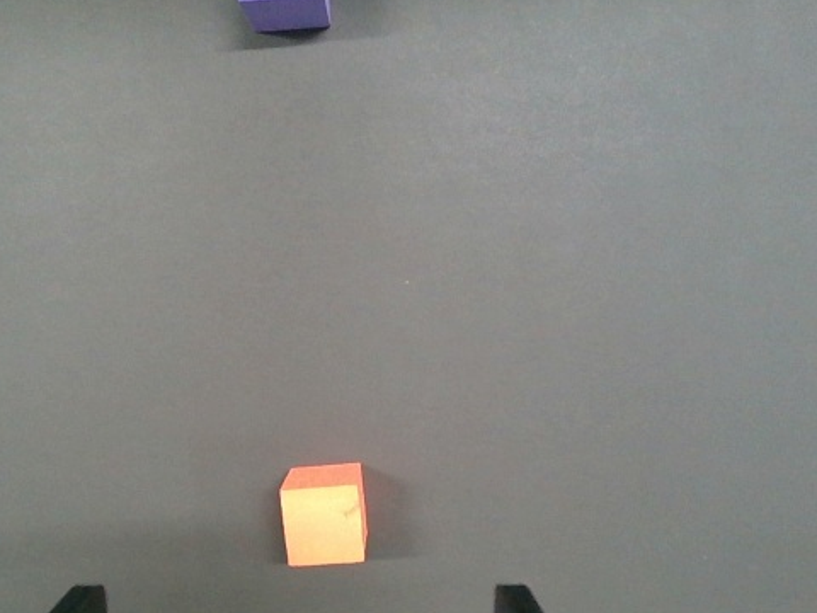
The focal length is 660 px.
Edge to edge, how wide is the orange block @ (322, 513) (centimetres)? around 6.7 cm
